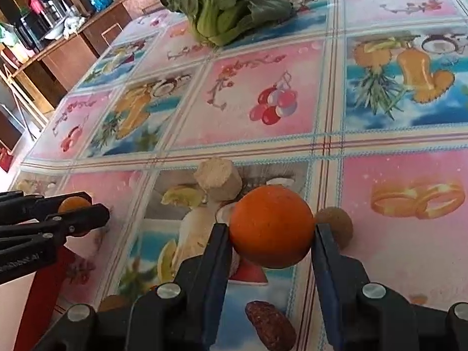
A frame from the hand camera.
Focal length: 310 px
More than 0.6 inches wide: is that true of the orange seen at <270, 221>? yes
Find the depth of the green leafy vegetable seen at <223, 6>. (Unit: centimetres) 30.7
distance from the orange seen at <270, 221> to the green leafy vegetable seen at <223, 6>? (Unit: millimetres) 279
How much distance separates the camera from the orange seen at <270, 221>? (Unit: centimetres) 10.3
